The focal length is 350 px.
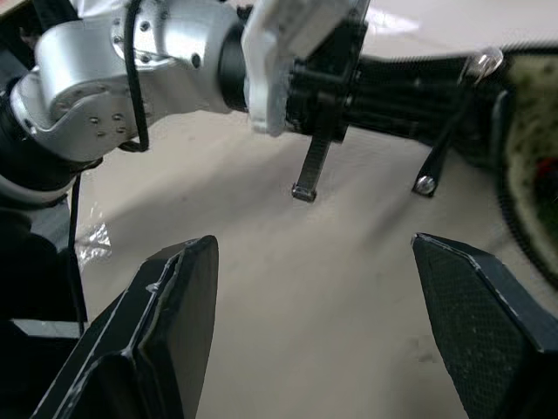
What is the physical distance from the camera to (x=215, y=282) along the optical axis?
96 mm

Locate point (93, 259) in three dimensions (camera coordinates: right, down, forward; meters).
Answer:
(-0.158, 0.044, 0.297)

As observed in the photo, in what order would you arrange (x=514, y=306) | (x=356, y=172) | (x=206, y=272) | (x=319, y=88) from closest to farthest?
(x=514, y=306) → (x=206, y=272) → (x=319, y=88) → (x=356, y=172)

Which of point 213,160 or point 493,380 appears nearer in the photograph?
point 493,380

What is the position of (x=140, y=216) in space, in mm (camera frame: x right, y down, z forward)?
(-119, 6, 304)

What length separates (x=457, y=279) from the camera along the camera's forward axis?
7.6 cm

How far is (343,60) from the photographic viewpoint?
14.9cm

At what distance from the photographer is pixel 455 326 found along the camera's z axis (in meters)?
0.077

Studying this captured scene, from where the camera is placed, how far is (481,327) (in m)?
0.067

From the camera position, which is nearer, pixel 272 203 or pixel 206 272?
pixel 206 272

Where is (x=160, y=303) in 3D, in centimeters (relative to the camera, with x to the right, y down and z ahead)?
(-2.1, 1.7, 6.3)

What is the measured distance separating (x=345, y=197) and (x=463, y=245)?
144mm

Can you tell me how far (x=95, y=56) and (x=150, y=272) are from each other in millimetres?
160

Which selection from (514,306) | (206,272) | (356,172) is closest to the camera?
(514,306)

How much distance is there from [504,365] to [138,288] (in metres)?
0.069

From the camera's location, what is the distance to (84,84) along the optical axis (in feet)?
0.584

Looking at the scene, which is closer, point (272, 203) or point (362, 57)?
point (362, 57)

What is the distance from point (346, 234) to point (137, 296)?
6.34 inches

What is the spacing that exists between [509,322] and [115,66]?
19.8cm

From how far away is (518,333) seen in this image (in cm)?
5.8

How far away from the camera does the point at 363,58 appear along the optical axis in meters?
0.158

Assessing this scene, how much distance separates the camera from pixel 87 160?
0.728ft

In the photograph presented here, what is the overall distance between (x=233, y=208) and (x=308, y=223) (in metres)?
0.066
